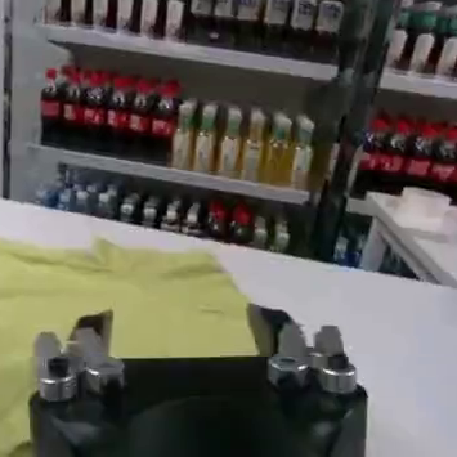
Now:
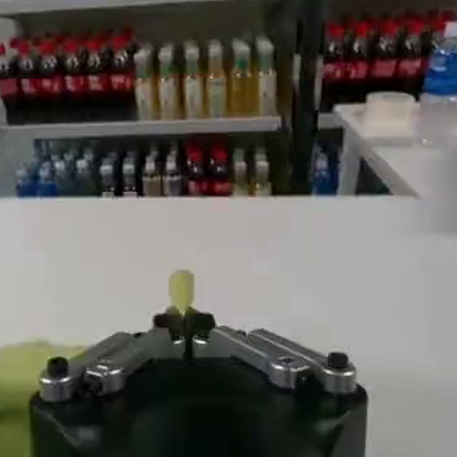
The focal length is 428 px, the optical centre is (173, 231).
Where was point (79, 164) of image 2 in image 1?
[101, 197]
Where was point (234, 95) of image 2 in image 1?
[269, 163]
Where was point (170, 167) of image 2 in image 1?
[191, 220]
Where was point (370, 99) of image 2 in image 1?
[405, 193]
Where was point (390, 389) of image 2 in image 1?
out of view
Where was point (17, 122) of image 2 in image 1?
[50, 144]
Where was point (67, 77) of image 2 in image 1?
[110, 112]
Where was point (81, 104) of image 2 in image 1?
[118, 140]
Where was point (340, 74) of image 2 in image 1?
[374, 164]
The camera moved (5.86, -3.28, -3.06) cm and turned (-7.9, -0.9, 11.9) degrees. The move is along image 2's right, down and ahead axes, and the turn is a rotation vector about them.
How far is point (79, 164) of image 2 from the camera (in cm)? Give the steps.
Same point in image 1: (101, 197)
Lens distortion: small
With the camera's turn undone = (101, 197) rotated by (7.9, 0.9, -11.9) degrees = (95, 152)
Disparity in x = 95 - 79 = 16 px
Pixels from centre = 95 - 173 = -78 px
Depth = (focal length × move right - pixels from centre × move ahead) / disparity = (428 × 5.86 - (-78) × (-3.06)) / 16 = (2508.08 - 238.68) / 16 = 2269.4 / 16 = 141.8 cm
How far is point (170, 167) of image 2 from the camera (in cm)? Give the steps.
Same point in image 1: (191, 220)
Lens distortion: small
With the camera's turn undone = (191, 220) rotated by (7.9, 0.9, -11.9) degrees = (189, 156)
Disparity in x = 189 - 170 = 19 px
Pixels from centre = 189 - 173 = 16 px
Depth = (focal length × move right - pixels from centre × move ahead) / disparity = (428 × 5.86 - 16 × (-3.06)) / 19 = (2508.08 - (-48.96)) / 19 = 2557.04 / 19 = 134.6 cm
